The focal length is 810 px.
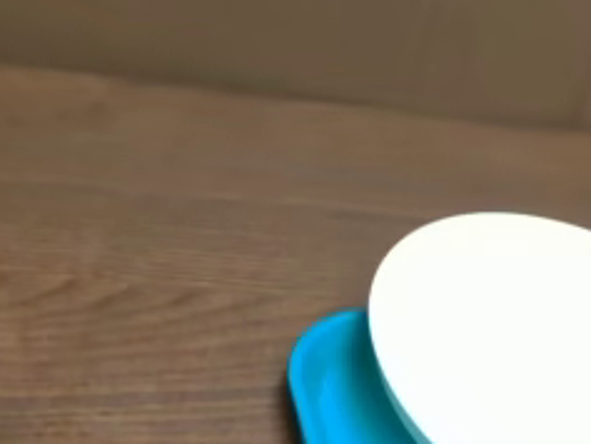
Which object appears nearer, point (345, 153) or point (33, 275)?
point (33, 275)

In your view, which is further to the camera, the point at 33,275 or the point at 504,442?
the point at 33,275

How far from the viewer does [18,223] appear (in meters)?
0.424

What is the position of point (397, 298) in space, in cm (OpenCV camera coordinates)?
(4.5, 3.3, 35.9)

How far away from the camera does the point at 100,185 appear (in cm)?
46.9

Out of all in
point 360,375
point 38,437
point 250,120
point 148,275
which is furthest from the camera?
point 250,120

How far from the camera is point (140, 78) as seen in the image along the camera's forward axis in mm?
608

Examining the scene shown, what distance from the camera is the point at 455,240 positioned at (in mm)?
398

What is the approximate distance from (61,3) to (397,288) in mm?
354

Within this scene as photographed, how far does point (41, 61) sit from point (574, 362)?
0.431 m

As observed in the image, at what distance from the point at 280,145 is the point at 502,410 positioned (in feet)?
0.866

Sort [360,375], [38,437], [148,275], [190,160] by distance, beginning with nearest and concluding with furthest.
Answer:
[38,437]
[360,375]
[148,275]
[190,160]

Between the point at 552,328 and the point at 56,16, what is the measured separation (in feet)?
1.329

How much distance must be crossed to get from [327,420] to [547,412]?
3.68 inches

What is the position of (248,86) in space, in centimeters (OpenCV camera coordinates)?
(-3.7, -10.5, 62.1)

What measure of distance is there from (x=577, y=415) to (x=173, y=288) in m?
0.193

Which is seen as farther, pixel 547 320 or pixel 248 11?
pixel 248 11

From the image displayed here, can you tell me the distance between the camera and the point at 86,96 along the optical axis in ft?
1.856

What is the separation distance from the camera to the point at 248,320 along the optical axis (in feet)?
1.272

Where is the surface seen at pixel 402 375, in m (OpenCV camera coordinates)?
(0.042, 0.060, 0.323)

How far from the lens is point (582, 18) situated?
1.998 ft

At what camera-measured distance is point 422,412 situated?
0.310m

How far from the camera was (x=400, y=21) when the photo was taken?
23.60 inches
